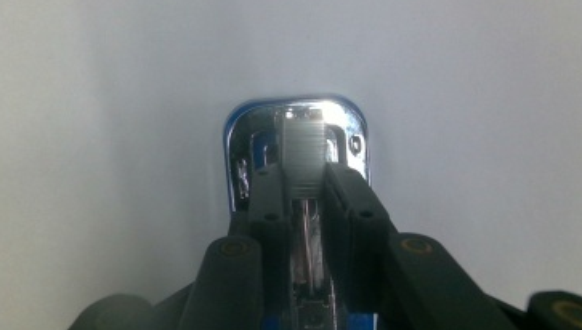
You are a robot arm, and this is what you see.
- How far is the spot at [452, 112] from where the picture was taken?
(A) 35.2 centimetres (B) 9.4 centimetres (C) 22.7 centimetres (D) 14.6 centimetres
- (D)
- I'm wondering how far the spot at [372, 231] is from the spot at [18, 234].
(A) 9.3 centimetres (B) 15.2 centimetres (C) 5.6 centimetres (D) 3.4 centimetres
- (B)
- Need depth of the spot at [15, 64] from the camera.
(A) 43.0 centimetres (B) 13.9 centimetres (C) 24.4 centimetres (D) 7.9 centimetres
- (B)
- Which lies at a shorter distance from the camera: the spot at [372, 231] or the spot at [494, 63]?
(A) the spot at [494, 63] (B) the spot at [372, 231]
- (B)
- Which is closer: the spot at [358, 290], the spot at [494, 162]?
(A) the spot at [494, 162] (B) the spot at [358, 290]
- (B)
- Need depth of the spot at [18, 234] from the camera.
(A) 8.6 centimetres (B) 14.2 centimetres
- (B)
- How distant is the spot at [494, 63] from the spot at [494, 162]?
(A) 4.0 centimetres (B) 21.8 centimetres (C) 12.4 centimetres (D) 7.1 centimetres
- (A)
